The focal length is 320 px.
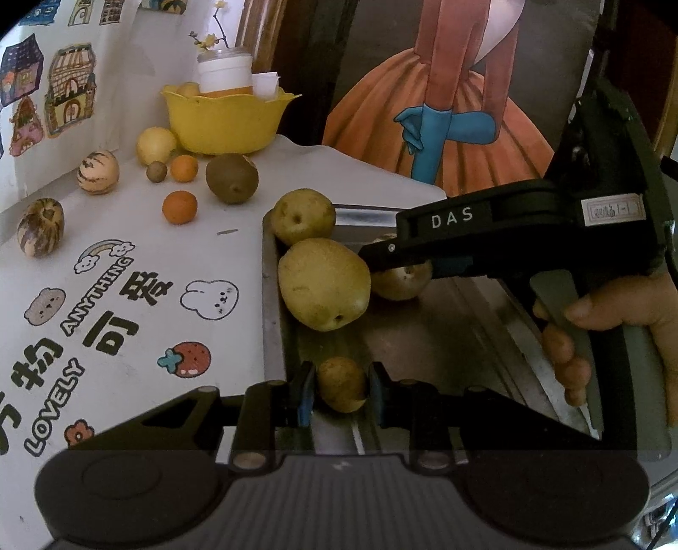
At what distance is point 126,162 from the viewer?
33.4 centimetres

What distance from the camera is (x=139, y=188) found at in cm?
29.2

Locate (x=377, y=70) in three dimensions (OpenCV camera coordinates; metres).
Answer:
(0.083, -0.516, 0.589)

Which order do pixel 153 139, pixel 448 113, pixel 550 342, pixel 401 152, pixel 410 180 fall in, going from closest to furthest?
pixel 550 342, pixel 153 139, pixel 410 180, pixel 448 113, pixel 401 152

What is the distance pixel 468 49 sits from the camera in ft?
1.701

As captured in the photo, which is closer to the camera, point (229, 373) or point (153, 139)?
point (229, 373)

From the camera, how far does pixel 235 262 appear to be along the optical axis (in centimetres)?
23.4

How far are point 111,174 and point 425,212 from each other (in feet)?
1.090

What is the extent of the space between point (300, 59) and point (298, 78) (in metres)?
0.052

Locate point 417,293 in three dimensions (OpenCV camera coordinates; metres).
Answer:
(0.055, 0.000, 0.224)

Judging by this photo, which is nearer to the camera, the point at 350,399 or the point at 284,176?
the point at 350,399

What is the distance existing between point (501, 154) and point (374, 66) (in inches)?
15.12

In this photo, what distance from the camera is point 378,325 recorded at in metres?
0.212

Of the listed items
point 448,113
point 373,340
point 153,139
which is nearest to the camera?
point 373,340

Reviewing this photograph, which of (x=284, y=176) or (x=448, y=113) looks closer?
(x=284, y=176)

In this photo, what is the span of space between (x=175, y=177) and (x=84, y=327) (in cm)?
23.0

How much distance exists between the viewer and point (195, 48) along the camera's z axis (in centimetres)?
37.1

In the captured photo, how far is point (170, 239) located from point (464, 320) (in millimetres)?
252

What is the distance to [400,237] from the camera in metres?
0.147

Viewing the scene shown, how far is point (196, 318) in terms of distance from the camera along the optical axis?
0.599 ft

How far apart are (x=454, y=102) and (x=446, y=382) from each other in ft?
2.286

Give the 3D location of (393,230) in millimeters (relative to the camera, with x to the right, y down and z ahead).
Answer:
(53, -64, 315)

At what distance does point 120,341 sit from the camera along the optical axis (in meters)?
0.152
